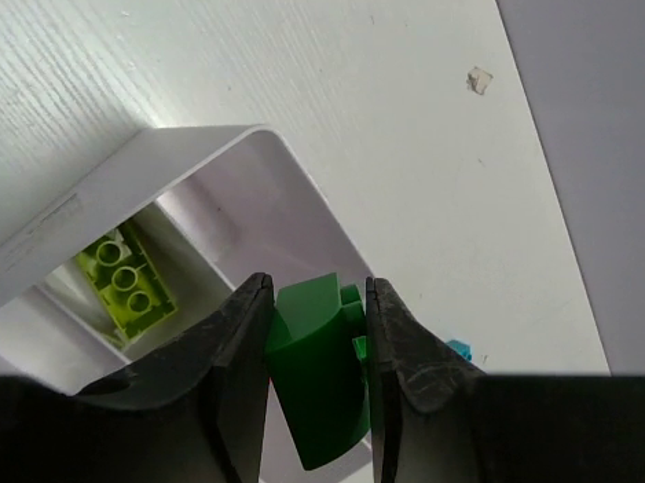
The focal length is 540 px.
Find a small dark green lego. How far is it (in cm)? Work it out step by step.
Location: (315, 370)
Edge pixels: (313, 280), (320, 466)
Size in the image = sqrt((320 - 313)^2 + (466 - 280)^2) = 186 px
Physical size ≈ 4.6 cm
Depth = focal length * physical size / size in the image = 540 * 4.6 / 186 = 13.4 cm
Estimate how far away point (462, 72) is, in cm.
44.6
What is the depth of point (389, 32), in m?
0.394
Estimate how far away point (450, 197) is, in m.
0.462
